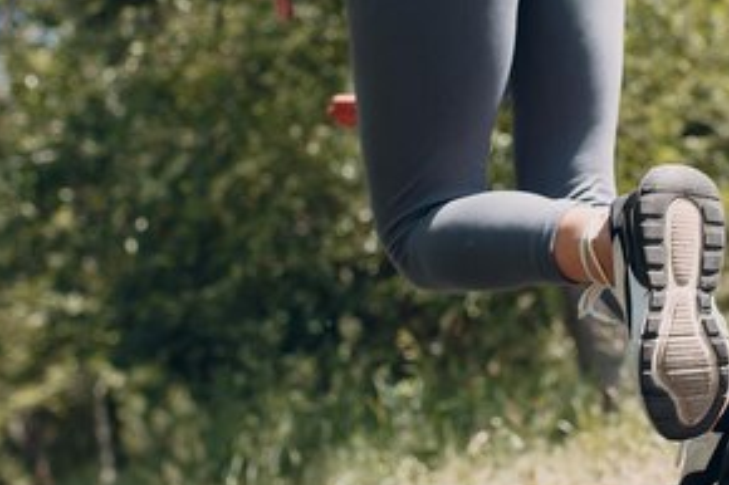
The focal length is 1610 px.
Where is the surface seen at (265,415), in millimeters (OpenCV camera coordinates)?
(-456, 804, 7636)

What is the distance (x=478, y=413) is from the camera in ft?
21.3

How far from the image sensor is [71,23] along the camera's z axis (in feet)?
30.4

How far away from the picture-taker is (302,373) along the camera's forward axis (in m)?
8.08

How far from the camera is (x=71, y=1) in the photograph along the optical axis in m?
8.20

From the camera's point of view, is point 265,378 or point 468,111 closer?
point 468,111

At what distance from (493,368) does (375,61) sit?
5040 mm

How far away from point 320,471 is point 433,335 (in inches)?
63.7

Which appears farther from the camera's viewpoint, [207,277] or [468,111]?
[207,277]

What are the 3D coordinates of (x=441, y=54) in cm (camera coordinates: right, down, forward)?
(13, -31, 263)

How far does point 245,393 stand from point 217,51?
174 centimetres

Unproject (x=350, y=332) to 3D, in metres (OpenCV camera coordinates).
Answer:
(-0.07, 0.45, 8.09)

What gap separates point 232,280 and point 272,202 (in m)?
0.55

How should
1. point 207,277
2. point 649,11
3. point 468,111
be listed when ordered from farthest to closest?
1. point 207,277
2. point 649,11
3. point 468,111

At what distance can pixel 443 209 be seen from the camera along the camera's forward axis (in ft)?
8.67

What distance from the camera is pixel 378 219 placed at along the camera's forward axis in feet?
9.22

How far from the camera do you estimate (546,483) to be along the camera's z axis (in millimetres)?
4796

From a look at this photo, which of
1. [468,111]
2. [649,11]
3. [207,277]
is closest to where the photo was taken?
[468,111]

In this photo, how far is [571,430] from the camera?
5632 millimetres

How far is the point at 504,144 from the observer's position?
22.2ft

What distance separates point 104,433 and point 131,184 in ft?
31.2

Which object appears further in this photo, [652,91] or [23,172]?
[23,172]

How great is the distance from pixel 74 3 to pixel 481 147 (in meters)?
5.80
